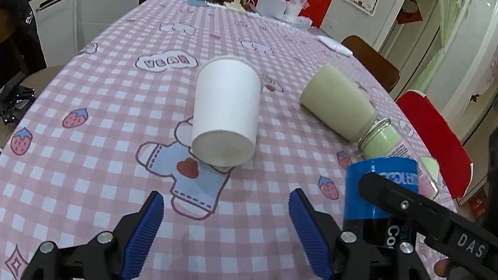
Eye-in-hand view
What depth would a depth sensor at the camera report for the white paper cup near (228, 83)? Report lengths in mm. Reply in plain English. Somewhere near 187 millimetres.
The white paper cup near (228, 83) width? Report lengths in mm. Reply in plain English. Probably around 56 millimetres.
